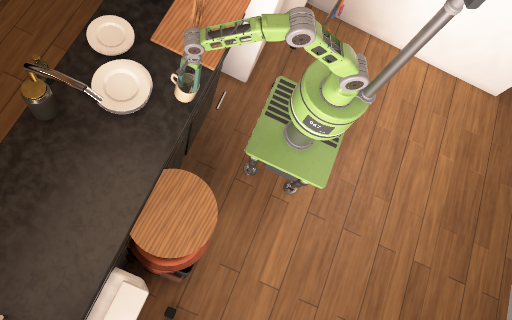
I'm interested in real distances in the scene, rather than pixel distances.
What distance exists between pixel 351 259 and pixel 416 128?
1221mm

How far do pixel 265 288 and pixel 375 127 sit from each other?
150.2 centimetres

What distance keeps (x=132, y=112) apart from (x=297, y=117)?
31.03 inches

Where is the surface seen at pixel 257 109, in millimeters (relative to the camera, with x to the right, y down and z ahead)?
(11, -373, 3108)

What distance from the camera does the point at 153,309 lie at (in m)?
2.519

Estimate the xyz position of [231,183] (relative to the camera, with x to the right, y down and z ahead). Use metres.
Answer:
(-0.168, 0.161, 2.880)

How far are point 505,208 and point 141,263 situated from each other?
277.3 centimetres

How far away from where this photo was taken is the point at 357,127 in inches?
127.77

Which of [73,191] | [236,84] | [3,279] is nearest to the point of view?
[3,279]

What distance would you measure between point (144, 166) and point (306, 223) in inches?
54.75

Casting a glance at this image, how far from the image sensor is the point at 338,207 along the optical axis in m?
2.994

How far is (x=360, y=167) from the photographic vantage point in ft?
10.293

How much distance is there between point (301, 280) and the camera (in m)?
2.768

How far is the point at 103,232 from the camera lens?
1.751 m

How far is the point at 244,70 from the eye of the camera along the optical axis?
9.852ft

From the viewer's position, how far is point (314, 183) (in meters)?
2.447

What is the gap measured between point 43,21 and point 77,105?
146.5 cm

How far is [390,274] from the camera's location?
2915mm

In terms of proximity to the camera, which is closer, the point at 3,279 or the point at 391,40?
the point at 3,279

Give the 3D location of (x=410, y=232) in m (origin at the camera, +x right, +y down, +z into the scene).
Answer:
(1.121, 0.526, 3.053)

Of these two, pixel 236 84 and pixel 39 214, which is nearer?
pixel 39 214

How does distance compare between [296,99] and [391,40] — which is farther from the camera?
[391,40]

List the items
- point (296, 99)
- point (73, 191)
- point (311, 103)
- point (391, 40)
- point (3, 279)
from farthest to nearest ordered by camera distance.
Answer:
point (391, 40) → point (296, 99) → point (311, 103) → point (73, 191) → point (3, 279)
